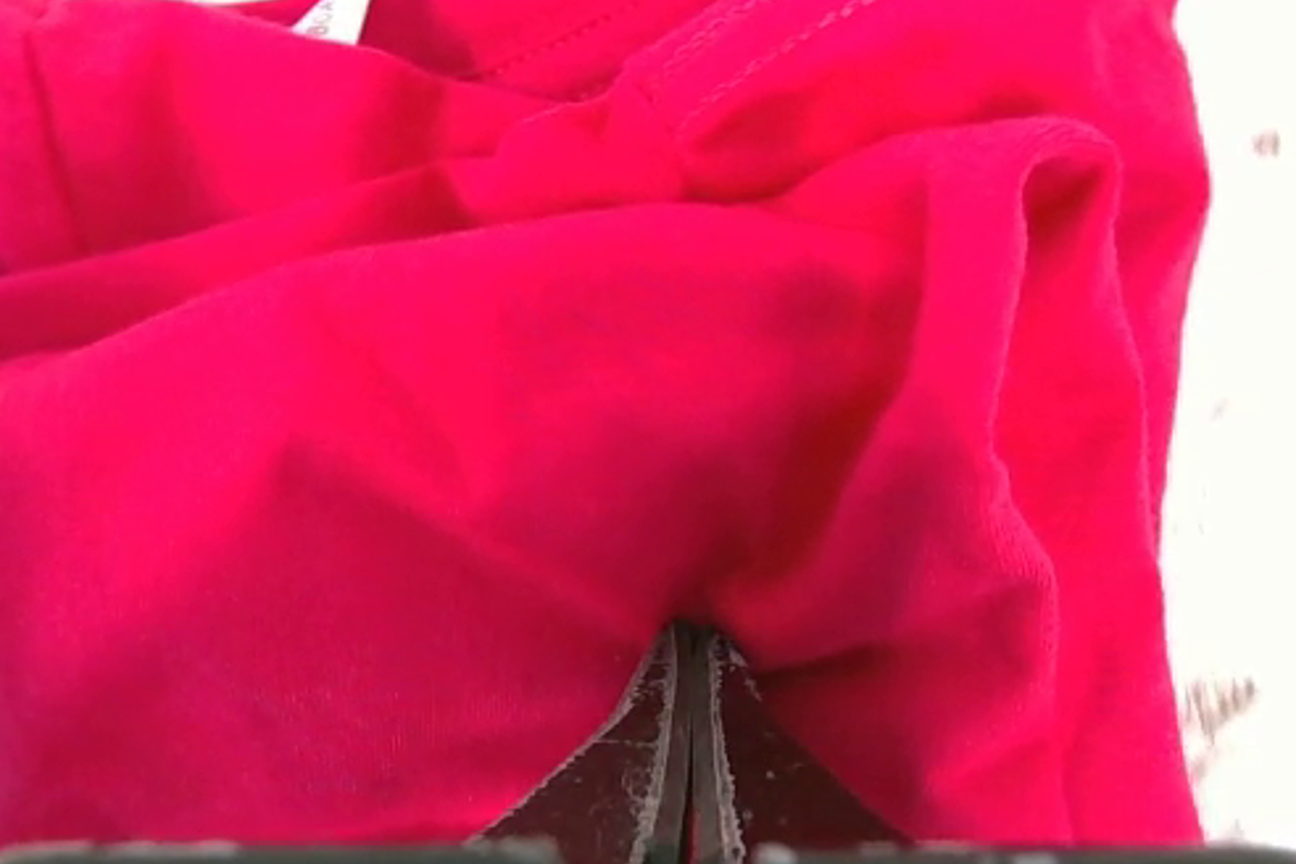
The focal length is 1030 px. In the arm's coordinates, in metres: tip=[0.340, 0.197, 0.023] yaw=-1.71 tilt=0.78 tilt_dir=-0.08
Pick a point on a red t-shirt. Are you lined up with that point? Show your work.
Red t-shirt: pixel (717, 256)
Going straight down, the gripper lands at: (699, 648)
Offset right in the image ≈ 0.005 m
Offset up in the image ≈ 0.054 m
Image right, in the arm's axes = (cos(yaw), sin(yaw)) = (cos(-1.71), sin(-1.71)) = (-0.139, -0.990)
Image up, in the arm's axes = (-sin(yaw), cos(yaw)) = (0.990, -0.139)
Move = offset right × image right + offset up × image up = 0.005 × (-0.139, -0.990) + 0.054 × (0.990, -0.139) = (0.053, -0.012) m
Target = tip + move = (0.340, 0.197) + (0.053, -0.012) = (0.393, 0.185) m
Length of the move = √(0.053² + (-0.012)²) = 0.054 m
Lined up (within 0.02 m)? 0.054 ≥ 0.02, so no
